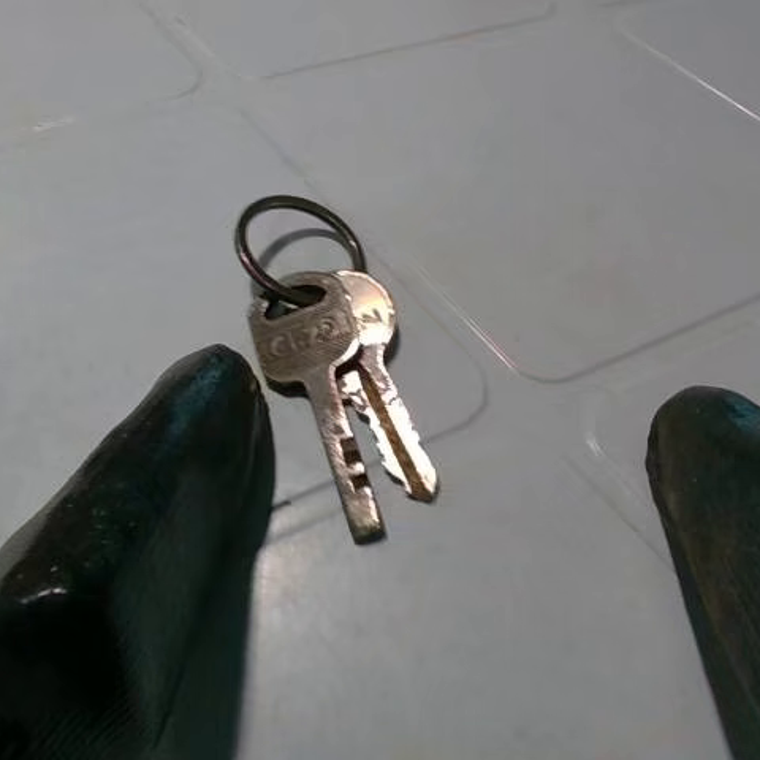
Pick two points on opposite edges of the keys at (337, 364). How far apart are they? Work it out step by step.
Real size ≈ 2.1 cm
Edges: (266, 383), (387, 352)
Apparent size = √((387 − 266)² + (383 − 352)²) = 125 px
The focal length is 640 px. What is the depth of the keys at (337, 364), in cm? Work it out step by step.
Distance from the camera = focal length × real size / apparent size = 640 × 2.1 / 125 = 10.8 cm
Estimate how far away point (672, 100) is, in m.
0.169
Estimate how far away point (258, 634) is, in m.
0.087
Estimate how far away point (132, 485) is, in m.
0.067
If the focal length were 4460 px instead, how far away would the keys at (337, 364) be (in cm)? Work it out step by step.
Distance from the camera = focal length × real size / apparent size = 4460 × 2.1 / 125 = 74.9 cm
